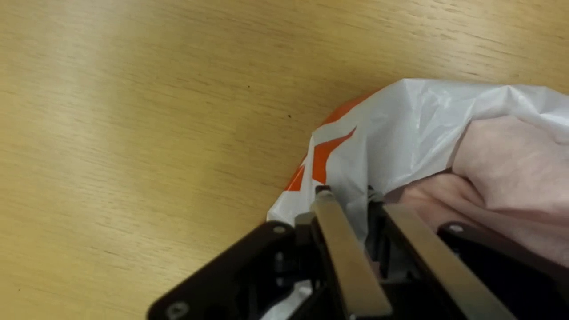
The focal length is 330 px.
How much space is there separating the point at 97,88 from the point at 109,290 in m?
0.170

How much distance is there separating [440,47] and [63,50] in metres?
0.252

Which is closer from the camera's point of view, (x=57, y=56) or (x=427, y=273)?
(x=427, y=273)

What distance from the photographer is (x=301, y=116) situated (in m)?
0.223

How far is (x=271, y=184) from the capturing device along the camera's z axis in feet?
0.786

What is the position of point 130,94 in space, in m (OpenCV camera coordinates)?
(-0.110, -0.048, 0.231)

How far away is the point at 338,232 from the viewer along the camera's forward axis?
115mm

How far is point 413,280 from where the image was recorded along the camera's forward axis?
101 mm

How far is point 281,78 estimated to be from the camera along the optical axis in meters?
0.218

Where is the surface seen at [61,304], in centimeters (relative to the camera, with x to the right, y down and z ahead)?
(-20.0, 12.7, 29.0)

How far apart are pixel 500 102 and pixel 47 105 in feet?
0.960

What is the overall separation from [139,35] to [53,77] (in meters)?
0.074

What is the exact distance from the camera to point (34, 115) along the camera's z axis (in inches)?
9.55

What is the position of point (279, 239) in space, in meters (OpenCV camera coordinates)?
(-0.002, 0.026, 0.111)

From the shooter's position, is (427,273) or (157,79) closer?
(427,273)

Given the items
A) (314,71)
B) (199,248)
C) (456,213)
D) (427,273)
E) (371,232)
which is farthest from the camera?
(199,248)

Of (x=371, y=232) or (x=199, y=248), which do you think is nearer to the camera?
(x=371, y=232)

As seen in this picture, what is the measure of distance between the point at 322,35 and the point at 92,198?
21.4cm

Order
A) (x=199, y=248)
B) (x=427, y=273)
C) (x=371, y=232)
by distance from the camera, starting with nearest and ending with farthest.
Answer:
(x=427, y=273) → (x=371, y=232) → (x=199, y=248)

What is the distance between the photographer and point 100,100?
234 mm

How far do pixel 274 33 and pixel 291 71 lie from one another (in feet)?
0.085

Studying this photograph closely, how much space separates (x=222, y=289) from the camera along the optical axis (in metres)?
0.085

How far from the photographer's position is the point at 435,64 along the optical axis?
0.675ft
